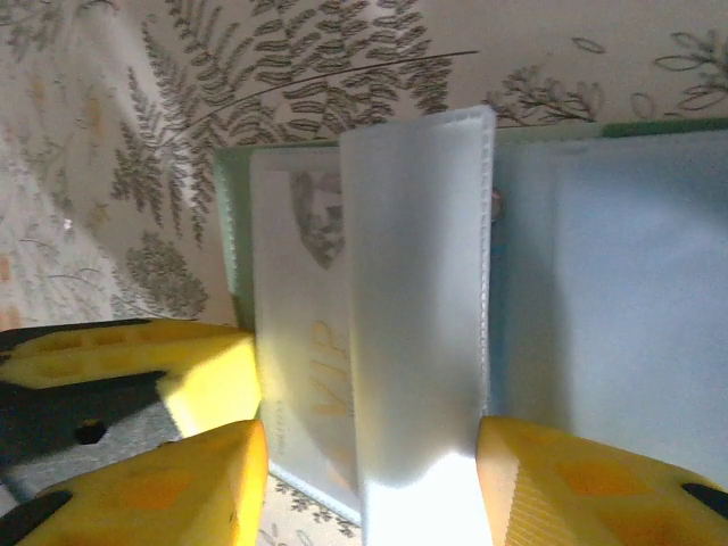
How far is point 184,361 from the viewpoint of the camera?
0.113 m

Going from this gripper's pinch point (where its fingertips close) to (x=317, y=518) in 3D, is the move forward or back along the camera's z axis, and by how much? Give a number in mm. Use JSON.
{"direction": "forward", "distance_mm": 47}

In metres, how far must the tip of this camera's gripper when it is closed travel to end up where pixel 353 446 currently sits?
0.021

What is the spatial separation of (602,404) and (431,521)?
1.79 inches

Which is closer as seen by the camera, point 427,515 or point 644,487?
point 644,487

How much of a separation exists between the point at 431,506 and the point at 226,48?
137 mm

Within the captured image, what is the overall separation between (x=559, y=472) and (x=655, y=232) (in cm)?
4.1

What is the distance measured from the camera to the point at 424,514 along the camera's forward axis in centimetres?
9.7

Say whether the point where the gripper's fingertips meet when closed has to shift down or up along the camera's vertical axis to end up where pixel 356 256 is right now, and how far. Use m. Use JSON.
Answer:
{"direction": "up", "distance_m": 0.039}

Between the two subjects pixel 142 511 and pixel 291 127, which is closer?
pixel 142 511

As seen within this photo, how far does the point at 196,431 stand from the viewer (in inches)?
4.28

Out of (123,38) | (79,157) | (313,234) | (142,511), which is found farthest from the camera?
(79,157)

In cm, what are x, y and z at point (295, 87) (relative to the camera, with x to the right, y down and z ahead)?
(-2.0, -5.1, 12.1)

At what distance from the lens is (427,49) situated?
0.318ft

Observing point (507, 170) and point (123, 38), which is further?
point (123, 38)

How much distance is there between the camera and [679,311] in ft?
0.230

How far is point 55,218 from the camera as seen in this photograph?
9.02 inches

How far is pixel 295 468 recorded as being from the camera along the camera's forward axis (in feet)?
0.427

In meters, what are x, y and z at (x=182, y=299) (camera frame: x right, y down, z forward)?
(-0.070, 0.010, 0.168)

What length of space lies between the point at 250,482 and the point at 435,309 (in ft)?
0.155

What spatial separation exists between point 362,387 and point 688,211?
68 mm

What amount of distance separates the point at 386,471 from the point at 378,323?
0.112ft

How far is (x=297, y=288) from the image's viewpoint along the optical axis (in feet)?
0.372

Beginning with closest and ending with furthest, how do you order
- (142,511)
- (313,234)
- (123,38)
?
(142,511), (313,234), (123,38)

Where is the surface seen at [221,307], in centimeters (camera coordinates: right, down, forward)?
(-5.1, 1.2, 15.5)

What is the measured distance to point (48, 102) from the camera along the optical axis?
214 millimetres

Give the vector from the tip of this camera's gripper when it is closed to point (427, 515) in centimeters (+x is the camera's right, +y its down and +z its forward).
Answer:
(1.2, 1.8, 0.3)
